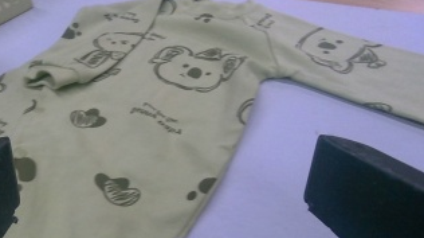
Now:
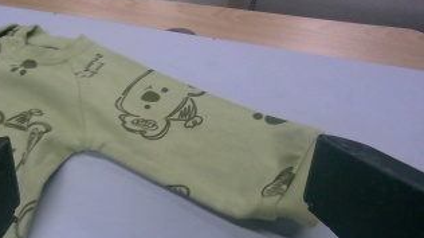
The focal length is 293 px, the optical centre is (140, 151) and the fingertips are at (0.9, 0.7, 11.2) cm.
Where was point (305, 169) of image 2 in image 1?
out of view
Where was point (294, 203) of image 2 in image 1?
out of view
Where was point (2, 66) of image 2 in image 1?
[181, 17]
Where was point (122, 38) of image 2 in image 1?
[284, 5]
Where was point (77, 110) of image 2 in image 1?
[265, 48]
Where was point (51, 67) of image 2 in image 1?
[226, 21]
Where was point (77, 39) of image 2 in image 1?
[245, 2]
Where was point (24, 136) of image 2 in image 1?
[218, 63]
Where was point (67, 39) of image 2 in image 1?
[233, 3]
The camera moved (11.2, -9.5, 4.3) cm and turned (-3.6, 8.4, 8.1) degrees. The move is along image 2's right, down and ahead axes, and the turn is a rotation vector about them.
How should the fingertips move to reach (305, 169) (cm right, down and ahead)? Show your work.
Match in image 1: out of view, so can't triangulate
Estimated depth: about 17.7 cm
Right of the camera = (x - centre x) * depth / focal length = (305 - 140) * 17.7 / 293 = 10.0 cm
Down from the camera = (y - centre y) * depth / focal length = (169 - 151) * 17.7 / 293 = 1.1 cm
From the fingertips = (right, down, depth) - fingertips = (10.0, 1.1, 17.7) - (0.9, 0.7, 11.2) = (9.1, 0.4, 6.5) cm
If I closed now, would that point be between the fingertips? no
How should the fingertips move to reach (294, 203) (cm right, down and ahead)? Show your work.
Match in image 1: out of view, so can't triangulate
Estimated depth: about 16.2 cm
Right of the camera = (x - centre x) * depth / focal length = (294 - 140) * 16.2 / 293 = 8.5 cm
Down from the camera = (y - centre y) * depth / focal length = (203 - 151) * 16.2 / 293 = 2.9 cm
From the fingertips = (right, down, depth) - fingertips = (8.5, 2.9, 16.2) - (0.9, 0.7, 11.2) = (7.6, 2.2, 5.0) cm
If I closed now, would that point be between the fingertips? no
